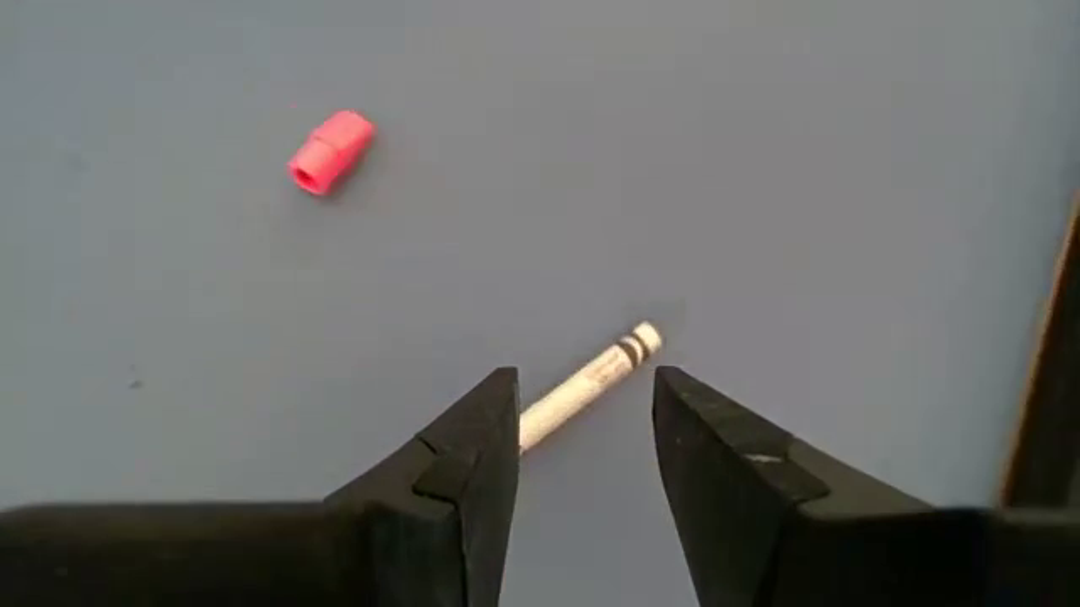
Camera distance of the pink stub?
Around 5.9 inches

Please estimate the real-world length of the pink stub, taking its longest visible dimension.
Around 1.0 inches

